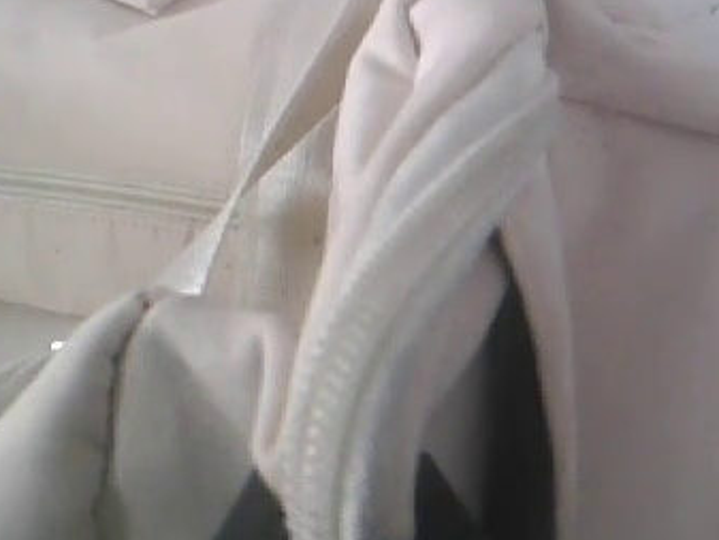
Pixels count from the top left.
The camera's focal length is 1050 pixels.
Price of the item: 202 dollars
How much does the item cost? The item costs 202 dollars.
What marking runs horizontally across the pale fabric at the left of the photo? Parallel seam-like lines
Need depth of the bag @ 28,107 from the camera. 300 mm.
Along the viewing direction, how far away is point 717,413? 232 mm.
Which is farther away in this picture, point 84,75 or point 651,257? Point 84,75.
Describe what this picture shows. A close-up of a pale, cream-pink fabric item, apparently a bag, with an open zipper, folds, seams and a strap, and dark pointed shapes at the bottom edge.
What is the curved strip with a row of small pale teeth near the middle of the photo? A zipper
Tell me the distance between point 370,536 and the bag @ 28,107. 236 mm.
